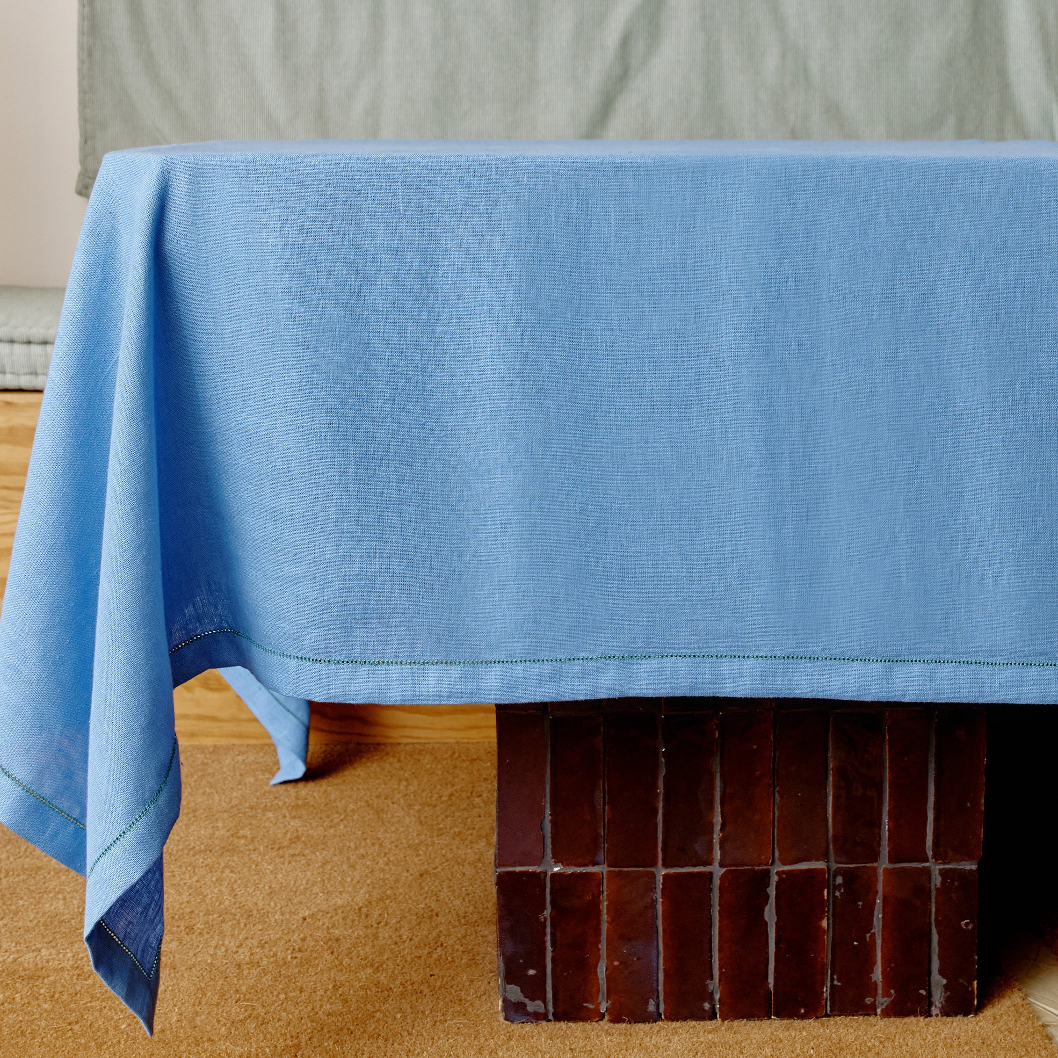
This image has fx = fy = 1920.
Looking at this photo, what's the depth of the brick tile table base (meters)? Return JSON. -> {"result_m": 1.78}
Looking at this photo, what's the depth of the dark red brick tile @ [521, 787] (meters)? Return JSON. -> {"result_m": 1.78}
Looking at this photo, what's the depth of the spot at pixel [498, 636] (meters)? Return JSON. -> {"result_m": 1.56}
